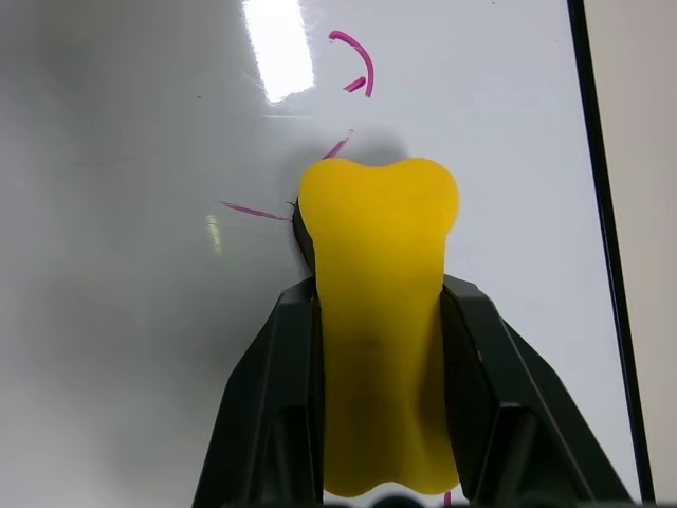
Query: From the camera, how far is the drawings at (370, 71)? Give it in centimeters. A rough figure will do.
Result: Seen from the camera, the drawings at (370, 71) lies at a depth of 10 cm.
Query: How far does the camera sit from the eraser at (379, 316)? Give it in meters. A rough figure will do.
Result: Seen from the camera, the eraser at (379, 316) lies at a depth of 0.08 m.
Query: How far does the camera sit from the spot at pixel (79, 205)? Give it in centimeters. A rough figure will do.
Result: The spot at pixel (79, 205) has a depth from the camera of 9 cm.
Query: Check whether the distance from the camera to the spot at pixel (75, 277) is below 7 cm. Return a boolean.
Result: False
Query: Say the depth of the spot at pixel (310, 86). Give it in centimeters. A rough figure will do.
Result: The depth of the spot at pixel (310, 86) is 10 cm.
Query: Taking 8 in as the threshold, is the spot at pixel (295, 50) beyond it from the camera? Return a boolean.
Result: False
